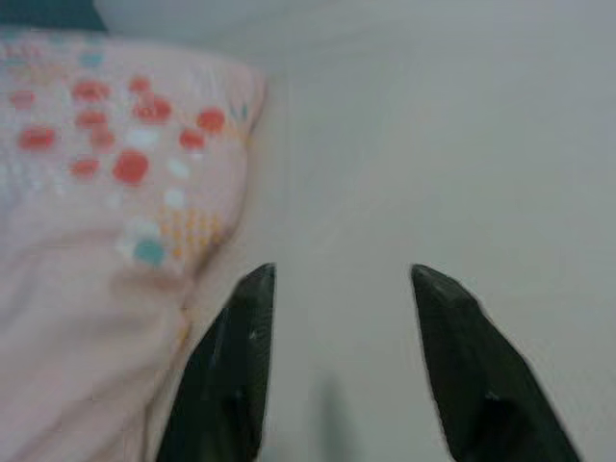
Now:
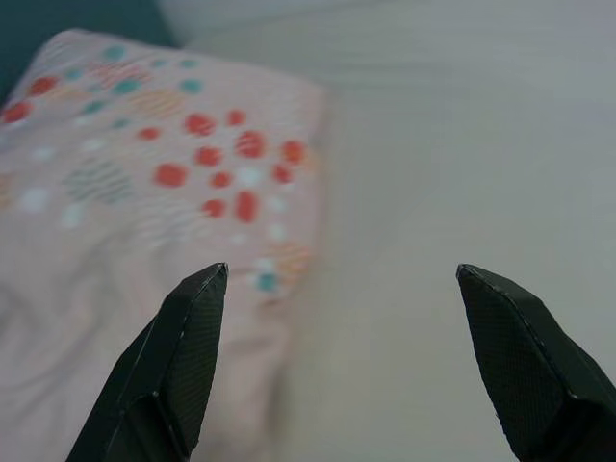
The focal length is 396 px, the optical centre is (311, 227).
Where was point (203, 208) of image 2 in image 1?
[71, 167]
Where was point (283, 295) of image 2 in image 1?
[174, 267]
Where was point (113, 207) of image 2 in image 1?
out of view
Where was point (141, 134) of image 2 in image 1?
[14, 99]
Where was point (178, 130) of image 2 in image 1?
[60, 97]
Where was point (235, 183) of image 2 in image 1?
[121, 144]
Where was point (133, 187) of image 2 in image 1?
out of view
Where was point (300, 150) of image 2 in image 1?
[218, 118]
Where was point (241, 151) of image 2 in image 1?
[136, 116]
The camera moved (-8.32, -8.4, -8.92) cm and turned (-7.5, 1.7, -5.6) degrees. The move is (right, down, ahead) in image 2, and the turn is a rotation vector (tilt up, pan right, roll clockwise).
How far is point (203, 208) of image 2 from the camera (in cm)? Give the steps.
In image 1: (71, 167)
Lens distortion: small
With the camera's turn undone = (71, 167) rotated by (7.5, -1.7, 5.6) degrees = (56, 86)
Disparity in x = 56 - 203 = -147 px
Pixels from centre = 56 - 311 = -255 px
Depth = (focal length * move right - pixels from centre * move ahead) / disparity = (396 * (-8.32) - (-255) * (-8.92)) / (-147) = (-3294.72 - 2274.6) / (-147) = -5569.32 / (-147) = 37.9 cm
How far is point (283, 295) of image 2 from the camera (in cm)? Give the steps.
In image 1: (174, 267)
Lens distortion: small
With the camera's turn undone = (174, 267) rotated by (7.5, -1.7, 5.6) degrees = (160, 201)
Disparity in x = 160 - 283 = -123 px
Pixels from centre = 160 - 311 = -151 px
Depth = (focal length * move right - pixels from centre * move ahead) / disparity = (396 * (-8.32) - (-151) * (-8.92)) / (-123) = (-3294.72 - 1346.92) / (-123) = -4641.64 / (-123) = 37.7 cm
